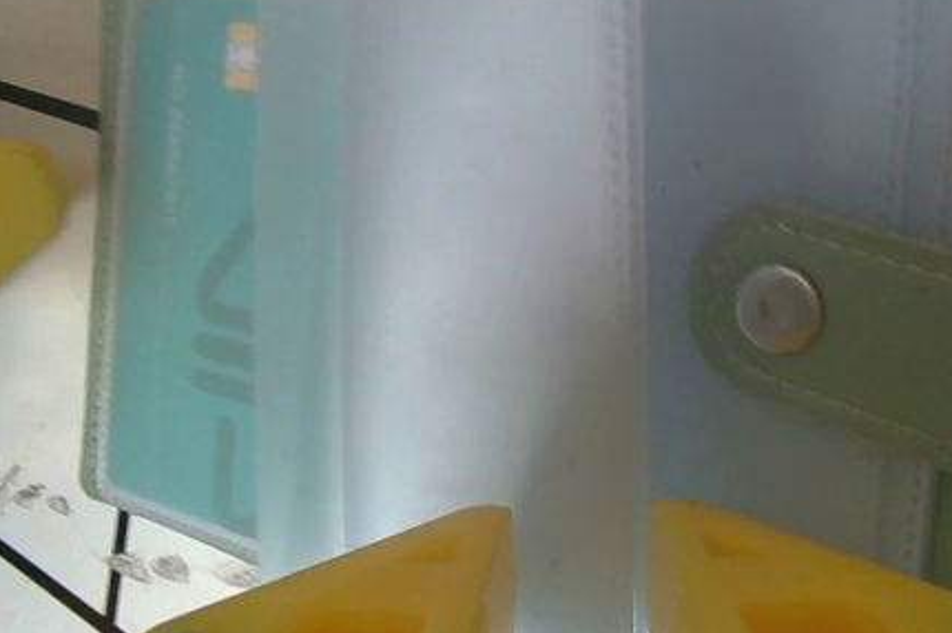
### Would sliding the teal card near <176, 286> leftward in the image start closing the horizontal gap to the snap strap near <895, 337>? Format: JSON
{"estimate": "no"}

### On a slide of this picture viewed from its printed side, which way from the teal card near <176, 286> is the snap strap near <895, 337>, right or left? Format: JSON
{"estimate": "right"}

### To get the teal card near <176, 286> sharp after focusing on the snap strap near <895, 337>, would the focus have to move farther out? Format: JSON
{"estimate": "yes"}

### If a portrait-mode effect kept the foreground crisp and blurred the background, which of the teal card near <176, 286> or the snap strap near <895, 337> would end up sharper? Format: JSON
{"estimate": "the snap strap"}

